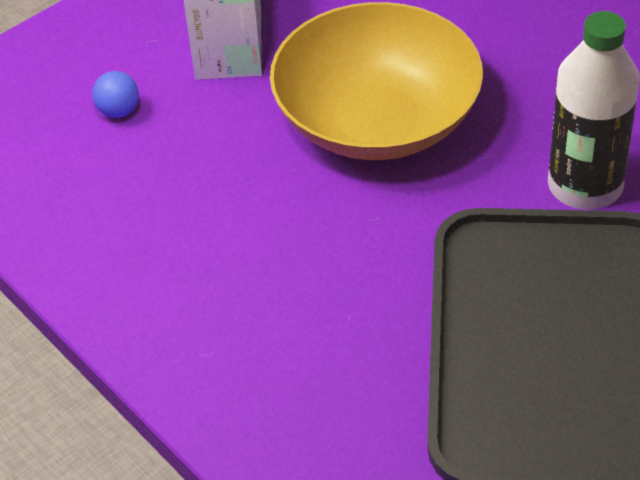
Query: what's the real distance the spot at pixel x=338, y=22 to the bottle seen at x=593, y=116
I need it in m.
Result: 0.28
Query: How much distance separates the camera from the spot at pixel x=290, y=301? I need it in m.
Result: 1.19
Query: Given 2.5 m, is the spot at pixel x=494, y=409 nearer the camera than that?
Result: yes
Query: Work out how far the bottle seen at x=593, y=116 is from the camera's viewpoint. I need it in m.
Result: 1.16
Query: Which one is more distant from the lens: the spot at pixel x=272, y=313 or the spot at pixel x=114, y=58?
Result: spot at pixel x=114, y=58
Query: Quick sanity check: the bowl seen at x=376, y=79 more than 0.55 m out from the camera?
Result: yes
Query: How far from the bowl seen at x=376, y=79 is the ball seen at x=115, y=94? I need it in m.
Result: 0.23
